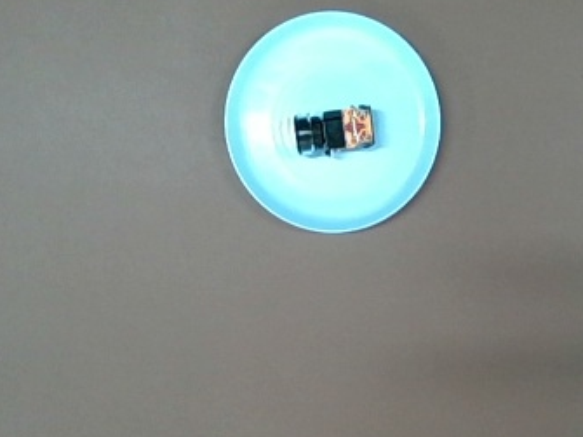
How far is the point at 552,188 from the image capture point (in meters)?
0.590

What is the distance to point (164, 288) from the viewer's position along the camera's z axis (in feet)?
2.112

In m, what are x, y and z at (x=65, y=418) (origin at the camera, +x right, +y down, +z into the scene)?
(-0.217, 0.194, 0.665)

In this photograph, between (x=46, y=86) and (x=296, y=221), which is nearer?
(x=296, y=221)

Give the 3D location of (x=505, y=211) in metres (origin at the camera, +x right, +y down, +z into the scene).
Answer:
(0.194, -0.007, 0.597)

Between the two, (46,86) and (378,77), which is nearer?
(378,77)

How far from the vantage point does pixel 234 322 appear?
63.7 cm

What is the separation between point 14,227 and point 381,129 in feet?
1.141

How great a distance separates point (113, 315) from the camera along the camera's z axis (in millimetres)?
652

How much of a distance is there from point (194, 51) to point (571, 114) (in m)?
0.338

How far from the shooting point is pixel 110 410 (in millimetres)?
658

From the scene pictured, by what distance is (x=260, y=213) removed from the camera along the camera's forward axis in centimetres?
62.8

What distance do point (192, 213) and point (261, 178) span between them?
74 mm

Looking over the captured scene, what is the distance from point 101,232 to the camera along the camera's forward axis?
649 mm

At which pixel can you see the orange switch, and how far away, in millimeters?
[336, 127], 588 millimeters

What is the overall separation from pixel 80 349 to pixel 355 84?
13.96 inches

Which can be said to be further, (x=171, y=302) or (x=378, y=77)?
(x=171, y=302)

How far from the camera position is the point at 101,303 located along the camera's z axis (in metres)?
0.653
